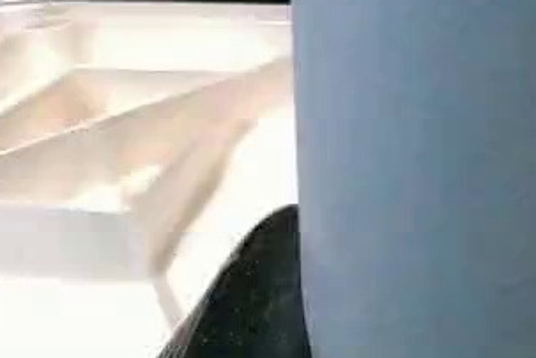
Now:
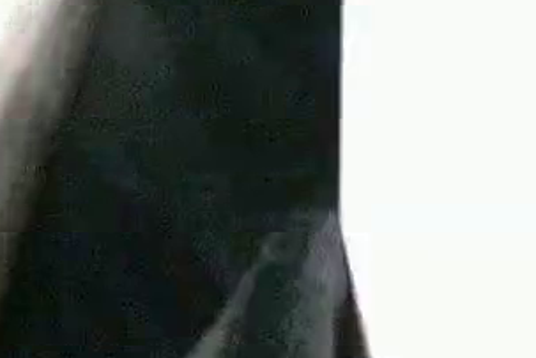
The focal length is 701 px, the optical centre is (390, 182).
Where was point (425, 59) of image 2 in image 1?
out of view
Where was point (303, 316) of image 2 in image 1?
on the gripper
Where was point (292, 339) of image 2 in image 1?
on the gripper
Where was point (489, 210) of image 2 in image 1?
out of view
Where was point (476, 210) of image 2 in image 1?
out of view
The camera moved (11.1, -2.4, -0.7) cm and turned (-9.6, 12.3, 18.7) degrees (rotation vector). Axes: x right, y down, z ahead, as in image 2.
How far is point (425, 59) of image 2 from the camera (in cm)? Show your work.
In image 1: out of view, so can't triangulate
Depth: about 9.7 cm
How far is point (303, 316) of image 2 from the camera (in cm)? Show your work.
In image 1: it moves with the camera, so can't triangulate
Depth: about 8.0 cm
